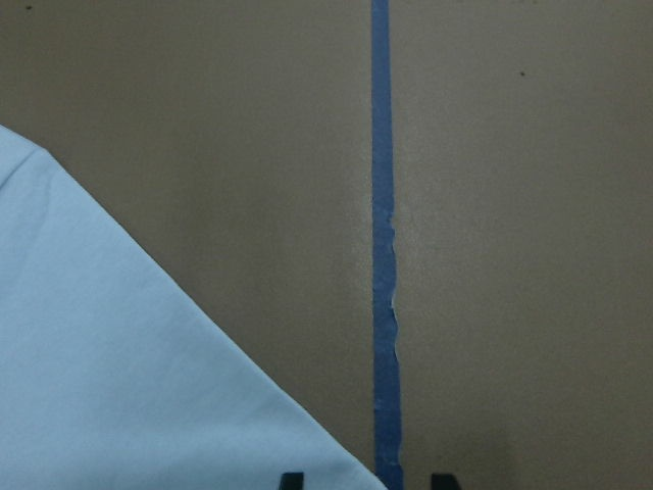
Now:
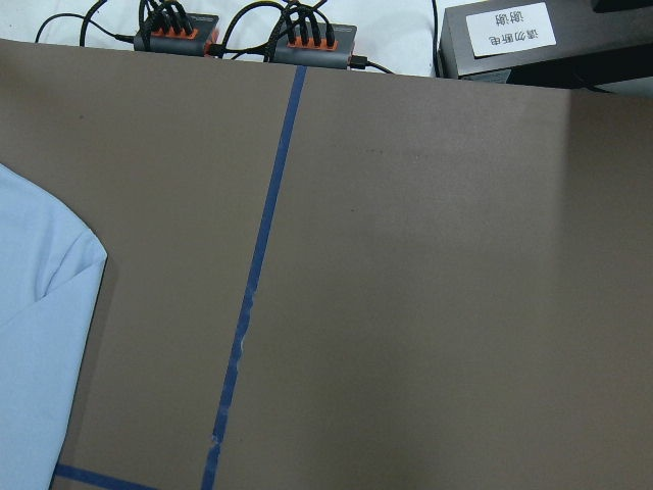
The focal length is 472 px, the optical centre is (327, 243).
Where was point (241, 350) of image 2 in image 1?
[393, 322]
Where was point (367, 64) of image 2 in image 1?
out of view
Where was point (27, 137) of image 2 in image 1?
out of view
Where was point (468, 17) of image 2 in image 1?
out of view
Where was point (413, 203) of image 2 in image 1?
[613, 58]
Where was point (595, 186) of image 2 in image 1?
out of view
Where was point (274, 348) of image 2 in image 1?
[462, 307]
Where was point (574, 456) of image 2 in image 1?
out of view
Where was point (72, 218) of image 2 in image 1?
[10, 143]
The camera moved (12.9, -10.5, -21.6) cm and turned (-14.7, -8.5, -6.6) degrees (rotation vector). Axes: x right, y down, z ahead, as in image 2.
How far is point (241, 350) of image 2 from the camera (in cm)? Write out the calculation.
Same point in image 1: (393, 322)
Lens distortion: small
With the camera's turn undone = (393, 322) rotated by (14.7, 8.5, 6.6) degrees = (463, 212)
Disparity in x = 463 - 241 = 222 px
Pixels from centre = 463 - 327 = 136 px
Depth = (focal length * move right - pixels from centre * move ahead) / disparity = (472 * 12.9 - 136 * (-21.6)) / 222 = (6088.8 - (-2937.6)) / 222 = 9026.4 / 222 = 40.7 cm
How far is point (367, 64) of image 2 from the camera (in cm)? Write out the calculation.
Same point in image 1: out of view, so can't triangulate
Estimated depth ~ 54.9 cm
